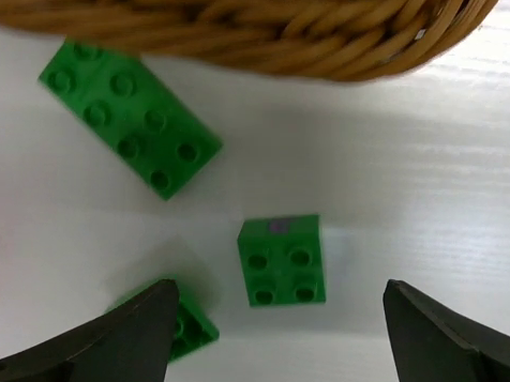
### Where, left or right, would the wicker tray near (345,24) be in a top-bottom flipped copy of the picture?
right

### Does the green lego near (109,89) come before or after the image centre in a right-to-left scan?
after

